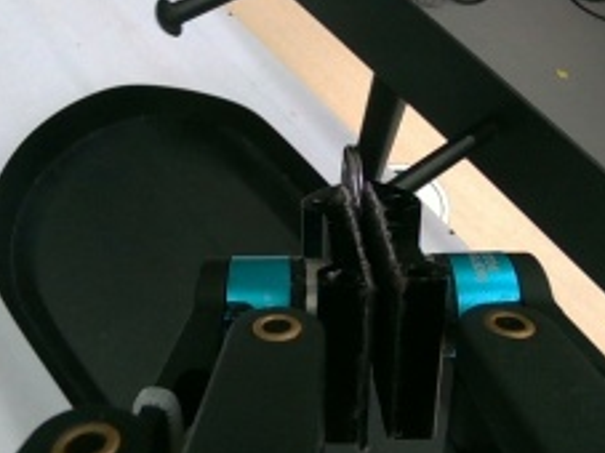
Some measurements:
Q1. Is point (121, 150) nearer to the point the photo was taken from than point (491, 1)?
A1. yep

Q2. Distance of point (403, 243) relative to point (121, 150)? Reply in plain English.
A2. Around 266mm, point to point.

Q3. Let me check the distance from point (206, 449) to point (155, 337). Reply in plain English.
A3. Approximately 242mm.

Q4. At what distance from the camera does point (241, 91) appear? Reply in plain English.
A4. About 352mm from the camera.

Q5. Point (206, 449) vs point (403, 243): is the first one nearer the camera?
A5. yep

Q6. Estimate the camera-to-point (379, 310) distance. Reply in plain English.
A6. Maybe 87mm.

